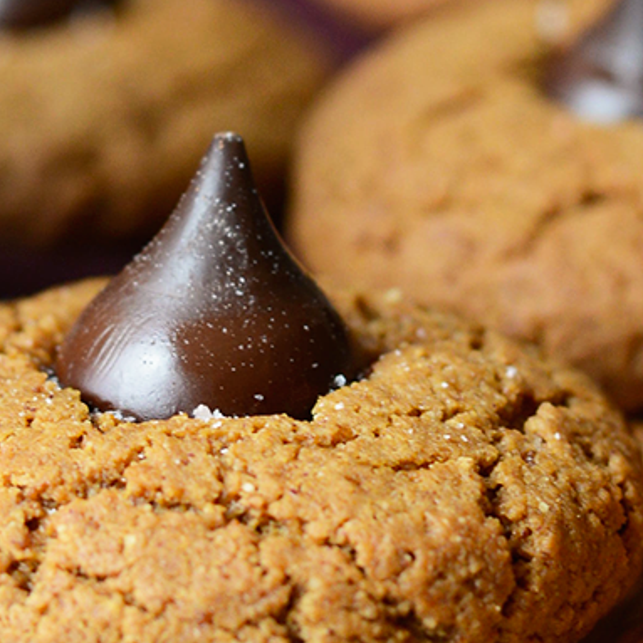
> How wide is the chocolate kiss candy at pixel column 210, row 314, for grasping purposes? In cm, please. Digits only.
1.9
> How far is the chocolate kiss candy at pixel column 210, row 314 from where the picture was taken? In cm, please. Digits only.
23.3
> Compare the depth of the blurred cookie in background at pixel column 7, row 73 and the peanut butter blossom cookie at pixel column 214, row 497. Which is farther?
blurred cookie in background
